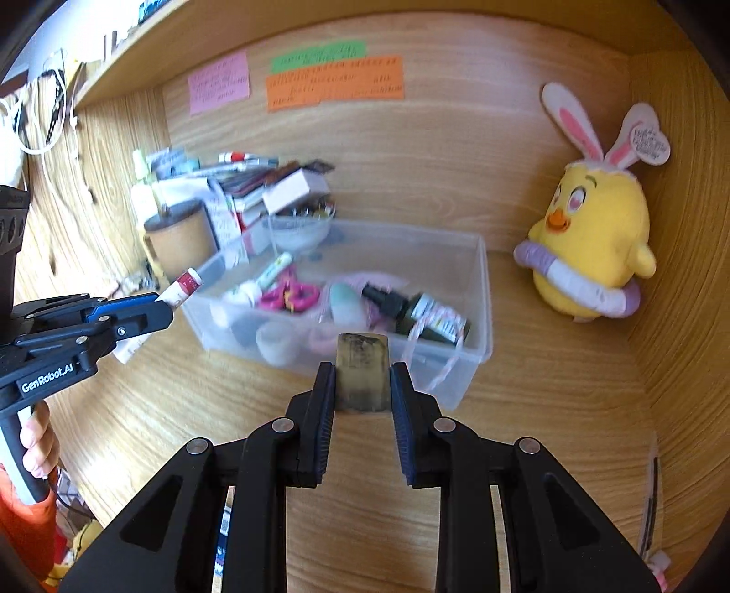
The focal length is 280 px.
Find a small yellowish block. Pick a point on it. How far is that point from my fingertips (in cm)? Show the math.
Where the fingertips would meet: pixel (362, 381), depth ≈ 12.9 cm
Small yellowish block: pixel (361, 364), depth ≈ 11.6 cm
Ahead = object depth - fingertip depth = 11.6 - 12.9 = -1.3 cm
Right of the fingertips ≈ 0.0 cm
Down from the fingertips ≈ -1.1 cm
Total distance = √(ahead² + right² + down²) = √((-1.3)² + 0.0² + (-1.1)²) = 1.7 cm
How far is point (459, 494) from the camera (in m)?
0.048
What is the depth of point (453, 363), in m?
0.164
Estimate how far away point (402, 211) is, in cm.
39.5
